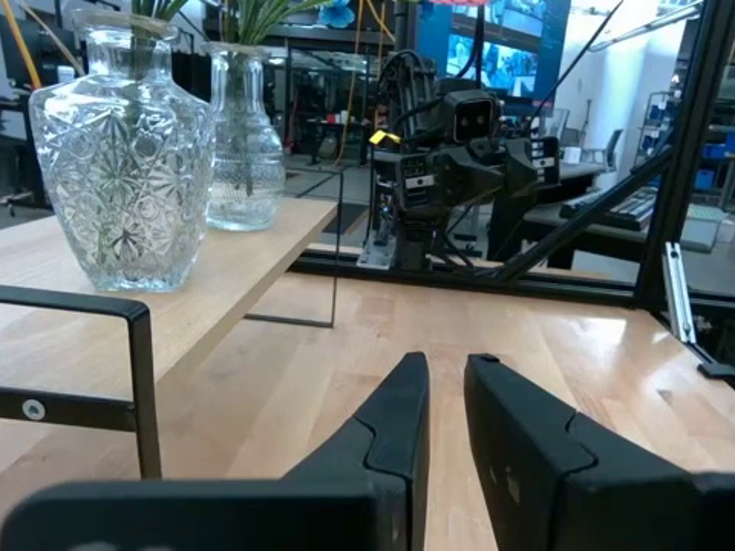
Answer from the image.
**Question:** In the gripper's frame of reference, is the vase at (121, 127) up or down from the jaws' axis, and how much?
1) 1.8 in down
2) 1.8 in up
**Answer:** 2)

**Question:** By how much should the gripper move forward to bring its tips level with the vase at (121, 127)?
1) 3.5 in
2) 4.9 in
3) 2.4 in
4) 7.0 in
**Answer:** 2)

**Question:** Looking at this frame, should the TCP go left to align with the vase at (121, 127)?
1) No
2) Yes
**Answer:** 2)

